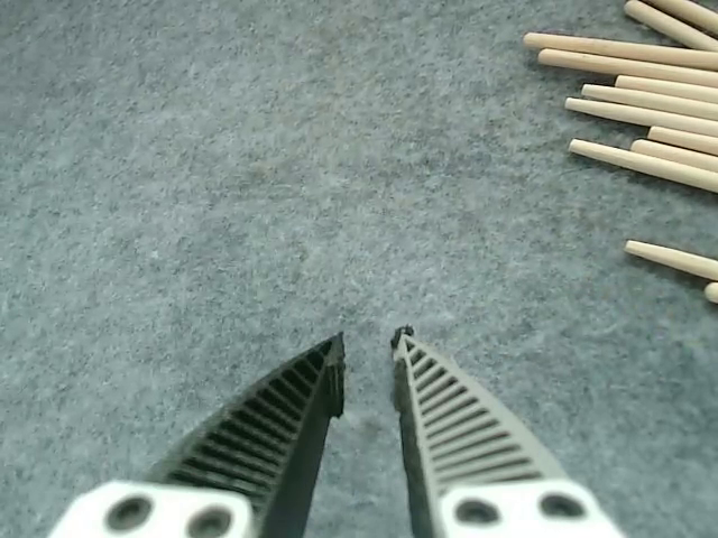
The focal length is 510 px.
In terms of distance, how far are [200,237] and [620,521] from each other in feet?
0.596

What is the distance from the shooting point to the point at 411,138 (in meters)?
0.204

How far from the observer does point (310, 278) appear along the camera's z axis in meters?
0.194

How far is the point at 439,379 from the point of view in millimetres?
117

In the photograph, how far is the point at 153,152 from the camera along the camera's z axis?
253 millimetres

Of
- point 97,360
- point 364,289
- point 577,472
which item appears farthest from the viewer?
point 97,360

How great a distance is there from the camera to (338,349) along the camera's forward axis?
5.06 inches

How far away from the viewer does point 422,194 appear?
0.630 feet

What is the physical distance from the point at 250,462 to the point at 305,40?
0.217 m

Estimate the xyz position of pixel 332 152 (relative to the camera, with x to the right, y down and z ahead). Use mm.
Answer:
(-11, -48, 214)

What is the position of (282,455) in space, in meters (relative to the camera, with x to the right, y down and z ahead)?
(-0.013, 0.033, 0.088)

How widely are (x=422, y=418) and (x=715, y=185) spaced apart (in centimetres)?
12.2

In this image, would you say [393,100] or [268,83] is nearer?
[393,100]

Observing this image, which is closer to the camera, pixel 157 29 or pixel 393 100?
pixel 393 100

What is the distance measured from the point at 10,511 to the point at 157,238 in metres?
0.122

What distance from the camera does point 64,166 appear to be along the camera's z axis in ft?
0.891

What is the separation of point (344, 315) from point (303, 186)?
6.2cm

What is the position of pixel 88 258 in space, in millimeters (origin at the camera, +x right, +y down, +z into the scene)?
(-126, -4, 238)

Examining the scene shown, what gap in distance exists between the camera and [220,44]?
270 millimetres

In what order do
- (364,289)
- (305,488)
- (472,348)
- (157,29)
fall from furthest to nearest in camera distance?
(157,29)
(364,289)
(472,348)
(305,488)

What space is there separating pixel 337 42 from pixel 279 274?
119 millimetres

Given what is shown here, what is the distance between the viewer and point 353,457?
16.1 cm

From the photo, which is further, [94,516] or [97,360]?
[97,360]
